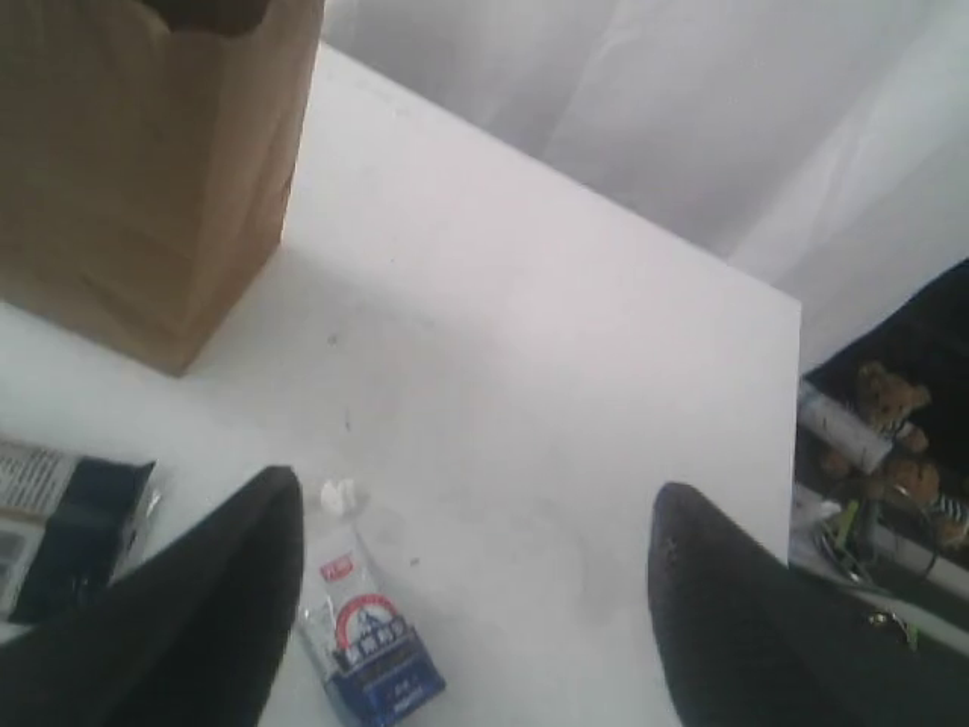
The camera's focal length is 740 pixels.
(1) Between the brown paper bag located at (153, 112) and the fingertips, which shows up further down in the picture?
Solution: the fingertips
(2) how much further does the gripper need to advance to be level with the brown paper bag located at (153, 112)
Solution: 20.5 cm
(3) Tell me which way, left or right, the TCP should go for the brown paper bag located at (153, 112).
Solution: left
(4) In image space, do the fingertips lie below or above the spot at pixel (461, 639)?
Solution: above
